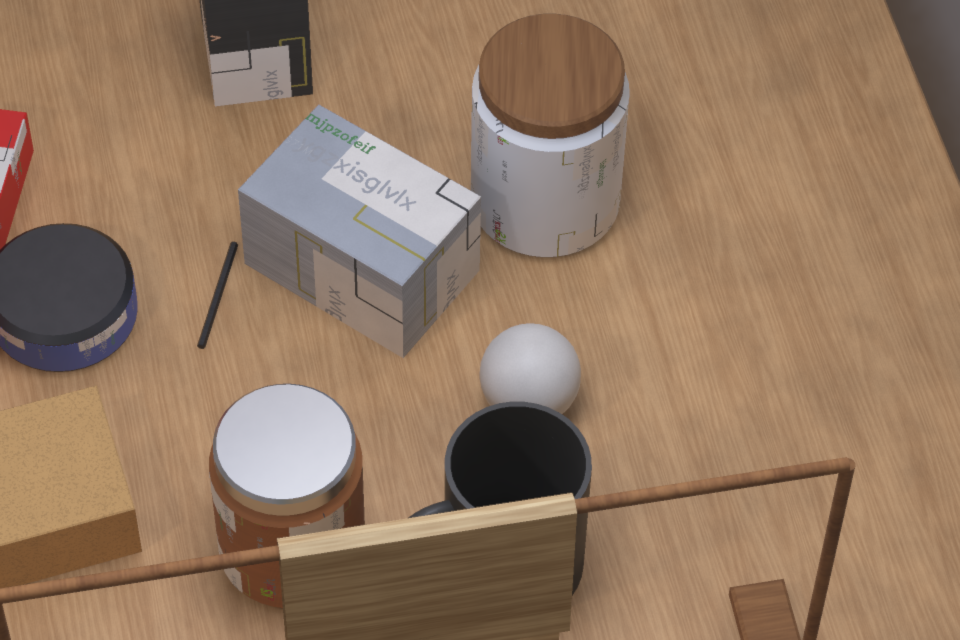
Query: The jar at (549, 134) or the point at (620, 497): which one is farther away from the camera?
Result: the jar at (549, 134)
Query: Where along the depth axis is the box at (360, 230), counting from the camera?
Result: roughly 163 cm
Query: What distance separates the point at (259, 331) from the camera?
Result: roughly 168 cm
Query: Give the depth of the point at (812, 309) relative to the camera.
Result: roughly 169 cm
